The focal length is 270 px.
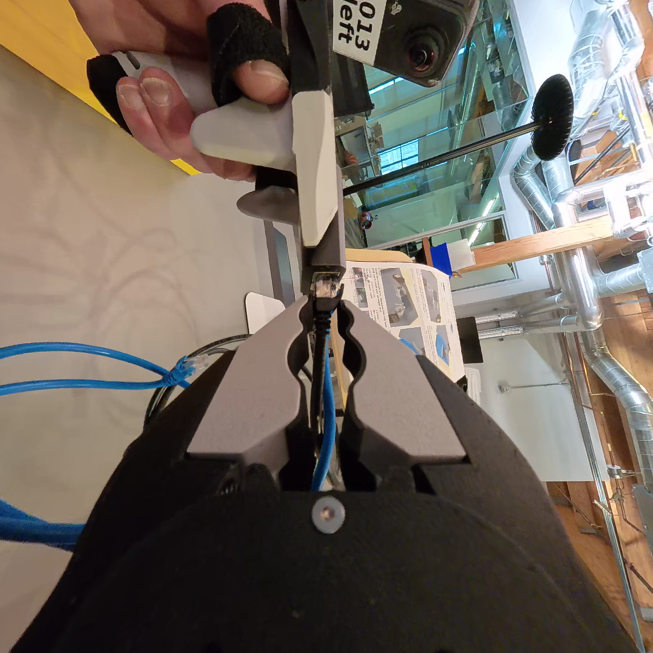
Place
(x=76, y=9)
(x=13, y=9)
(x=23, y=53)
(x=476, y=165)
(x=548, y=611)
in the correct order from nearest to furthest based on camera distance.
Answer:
(x=548, y=611) → (x=76, y=9) → (x=13, y=9) → (x=23, y=53) → (x=476, y=165)

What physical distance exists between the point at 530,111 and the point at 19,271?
3.96m

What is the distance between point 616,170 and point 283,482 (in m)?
4.51

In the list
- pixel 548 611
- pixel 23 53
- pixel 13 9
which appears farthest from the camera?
pixel 23 53

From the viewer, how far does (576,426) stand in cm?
386.8

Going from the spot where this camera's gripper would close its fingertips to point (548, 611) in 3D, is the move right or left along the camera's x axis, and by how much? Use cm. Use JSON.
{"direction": "right", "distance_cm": 3.2}

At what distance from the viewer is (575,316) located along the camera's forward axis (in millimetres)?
2743

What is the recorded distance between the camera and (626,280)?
225.2cm

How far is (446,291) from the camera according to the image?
2.401 ft

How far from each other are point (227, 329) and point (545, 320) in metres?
4.23

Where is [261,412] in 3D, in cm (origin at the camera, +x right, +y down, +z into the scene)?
(-1.7, 2.3, 7.3)

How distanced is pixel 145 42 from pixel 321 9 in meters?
0.10

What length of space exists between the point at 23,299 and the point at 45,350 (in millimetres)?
47

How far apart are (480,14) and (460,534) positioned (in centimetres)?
648.2

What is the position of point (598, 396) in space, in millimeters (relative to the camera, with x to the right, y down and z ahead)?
(3188, 816, 3212)

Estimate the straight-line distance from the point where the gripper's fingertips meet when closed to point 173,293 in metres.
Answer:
0.30

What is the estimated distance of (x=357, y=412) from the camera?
7.3cm

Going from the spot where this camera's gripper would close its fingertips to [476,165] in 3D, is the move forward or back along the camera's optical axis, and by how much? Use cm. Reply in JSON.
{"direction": "forward", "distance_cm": 448.0}

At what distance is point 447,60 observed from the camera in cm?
16.1

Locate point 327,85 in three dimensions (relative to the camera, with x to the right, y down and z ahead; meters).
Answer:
(0.000, -0.093, 0.105)

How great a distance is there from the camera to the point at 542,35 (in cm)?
254.6

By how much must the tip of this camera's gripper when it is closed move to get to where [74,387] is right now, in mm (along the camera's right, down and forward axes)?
(-225, 70, 92)

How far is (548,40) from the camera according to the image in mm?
2526

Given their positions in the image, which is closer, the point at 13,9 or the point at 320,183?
the point at 320,183

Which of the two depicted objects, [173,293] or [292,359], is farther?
[173,293]

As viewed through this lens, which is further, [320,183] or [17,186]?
[17,186]

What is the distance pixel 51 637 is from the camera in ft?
0.13
